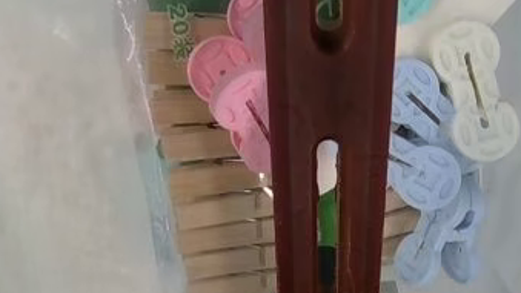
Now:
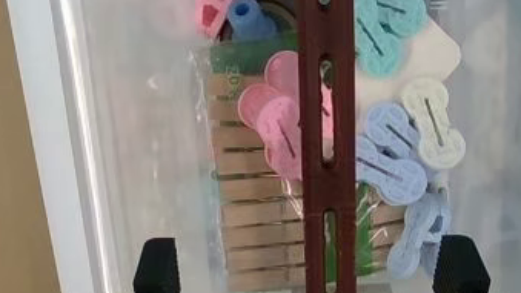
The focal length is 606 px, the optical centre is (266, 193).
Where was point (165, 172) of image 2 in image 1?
[96, 140]
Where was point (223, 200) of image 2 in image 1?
[173, 193]
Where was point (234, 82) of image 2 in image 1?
[181, 30]
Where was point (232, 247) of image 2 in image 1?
[189, 253]
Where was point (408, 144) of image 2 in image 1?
[435, 122]
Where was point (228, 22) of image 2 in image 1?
out of view
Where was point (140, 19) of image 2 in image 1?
out of view
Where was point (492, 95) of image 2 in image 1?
out of view
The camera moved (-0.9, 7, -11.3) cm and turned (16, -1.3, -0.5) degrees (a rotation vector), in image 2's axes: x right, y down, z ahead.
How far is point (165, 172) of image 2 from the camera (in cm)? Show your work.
Match in image 1: (96, 140)
Lens distortion: small
With the camera's turn undone = (96, 140) rotated by (-16, 1.3, 0.5) degrees = (108, 309)
Disparity in y = 309 - 172 = 137 px
Pixels from centre = 309 - 193 = 116 px
Depth = (focal length * move down - pixels from centre * move ahead) / disparity = (606 * 7 - 116 * (-11.3)) / 137 = (4242 - (-1310.8)) / 137 = 5552.8 / 137 = 40.5 cm
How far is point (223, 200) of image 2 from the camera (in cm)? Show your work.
Match in image 1: (173, 193)
Lens distortion: small
With the camera's turn undone = (173, 193) rotated by (-16, 1.3, 0.5) degrees = (183, 366)
Disparity in y = 366 - 200 = 166 px
Pixels from centre = 366 - 193 = 173 px
Depth = (focal length * move down - pixels from centre * move ahead) / disparity = (606 * 7 - 173 * (-11.3)) / 166 = (4242 - (-1954.9)) / 166 = 6196.9 / 166 = 37.3 cm
